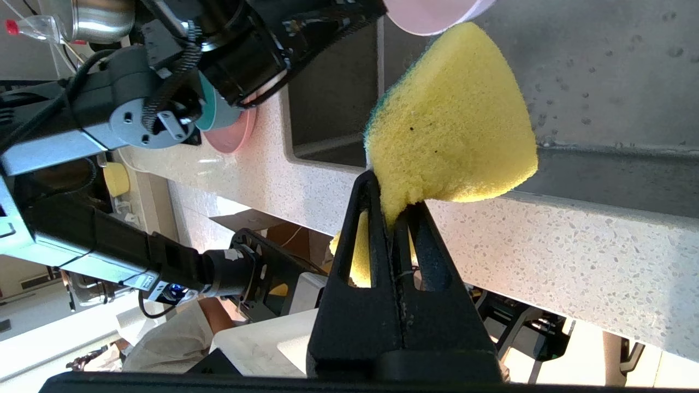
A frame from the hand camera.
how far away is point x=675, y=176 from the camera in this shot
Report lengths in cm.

32.7 cm.

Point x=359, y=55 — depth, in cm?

That's 61.9 cm.

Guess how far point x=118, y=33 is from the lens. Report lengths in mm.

837 mm, roughly.

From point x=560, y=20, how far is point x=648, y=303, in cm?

Straight line: 34.8 cm.

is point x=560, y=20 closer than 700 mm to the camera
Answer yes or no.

yes

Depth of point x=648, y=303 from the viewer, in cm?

It's 25.7 cm away.

